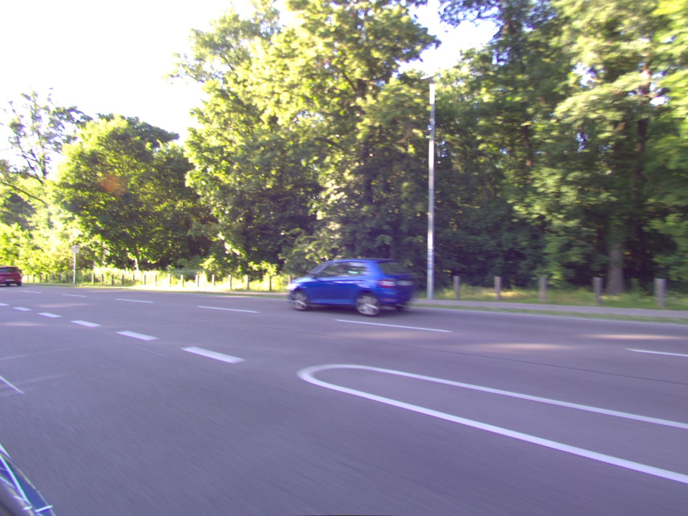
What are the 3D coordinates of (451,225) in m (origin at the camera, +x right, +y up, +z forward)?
(5.44, 1.58, 21.48)

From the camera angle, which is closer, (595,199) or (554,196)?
(595,199)

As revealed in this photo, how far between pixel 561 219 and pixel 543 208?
3.11 feet

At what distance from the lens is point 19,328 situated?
10344 mm

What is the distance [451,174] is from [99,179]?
24.6 meters

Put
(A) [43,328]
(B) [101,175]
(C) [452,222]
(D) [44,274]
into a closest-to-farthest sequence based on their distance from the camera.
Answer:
1. (A) [43,328]
2. (C) [452,222]
3. (B) [101,175]
4. (D) [44,274]

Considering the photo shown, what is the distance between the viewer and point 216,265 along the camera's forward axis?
28.1m

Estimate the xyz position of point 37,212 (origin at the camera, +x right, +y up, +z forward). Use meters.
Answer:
(-42.42, 6.17, 60.02)

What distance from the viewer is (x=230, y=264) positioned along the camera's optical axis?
93.5 feet

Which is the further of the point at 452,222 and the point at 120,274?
the point at 120,274

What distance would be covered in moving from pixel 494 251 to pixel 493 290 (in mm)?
2210

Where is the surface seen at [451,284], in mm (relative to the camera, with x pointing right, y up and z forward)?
(2608, -615, 10331)

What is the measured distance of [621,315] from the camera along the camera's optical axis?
9970mm

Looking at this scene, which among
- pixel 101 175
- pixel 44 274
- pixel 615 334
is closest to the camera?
pixel 615 334

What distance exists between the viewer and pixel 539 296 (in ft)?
51.8

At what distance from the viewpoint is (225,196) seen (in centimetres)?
2727

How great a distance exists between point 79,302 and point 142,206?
17.9 meters

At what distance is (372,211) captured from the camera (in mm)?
20285

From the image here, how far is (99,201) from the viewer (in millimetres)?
34556

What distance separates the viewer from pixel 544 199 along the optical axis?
56.7ft

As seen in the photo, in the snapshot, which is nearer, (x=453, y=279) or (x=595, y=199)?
(x=453, y=279)

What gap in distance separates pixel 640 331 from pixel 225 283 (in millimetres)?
24310

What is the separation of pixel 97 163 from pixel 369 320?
99.6 ft
